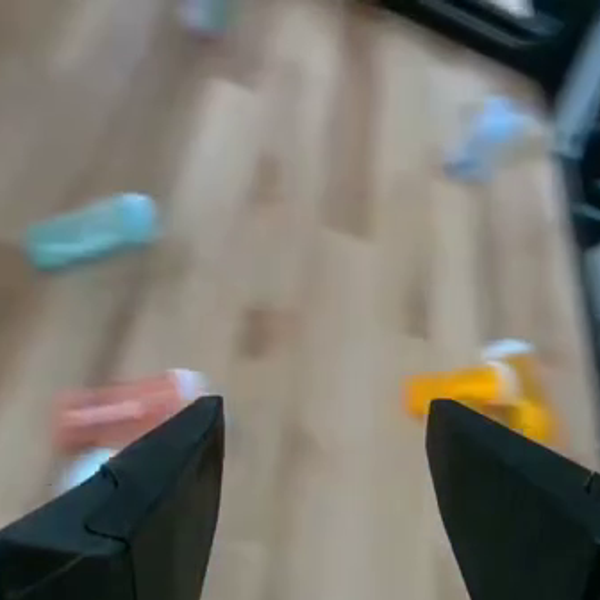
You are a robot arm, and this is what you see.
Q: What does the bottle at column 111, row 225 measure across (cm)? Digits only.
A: 2.7
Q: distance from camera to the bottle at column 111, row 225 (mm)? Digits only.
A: 304
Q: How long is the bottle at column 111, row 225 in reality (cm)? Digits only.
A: 6.9
